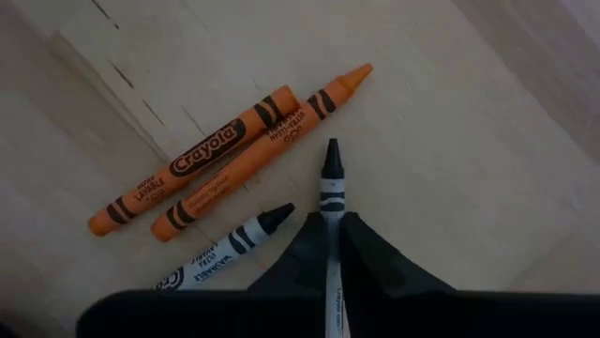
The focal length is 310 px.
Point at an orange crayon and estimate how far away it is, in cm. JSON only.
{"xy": [332, 97], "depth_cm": 9.5}
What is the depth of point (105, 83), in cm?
9.6
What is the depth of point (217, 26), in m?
0.10
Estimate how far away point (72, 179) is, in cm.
9.9
